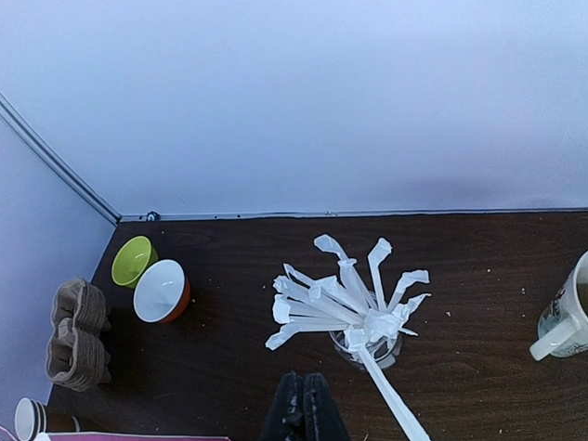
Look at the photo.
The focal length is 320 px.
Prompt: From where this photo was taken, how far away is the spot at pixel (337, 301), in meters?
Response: 0.228

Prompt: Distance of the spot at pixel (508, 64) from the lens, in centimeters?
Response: 25.2

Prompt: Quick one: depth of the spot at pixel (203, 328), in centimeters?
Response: 48.6

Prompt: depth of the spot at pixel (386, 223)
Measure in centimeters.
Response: 48.3

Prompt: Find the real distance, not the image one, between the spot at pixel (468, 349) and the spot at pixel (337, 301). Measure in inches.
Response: 9.3

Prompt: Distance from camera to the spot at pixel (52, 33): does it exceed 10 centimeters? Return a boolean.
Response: True

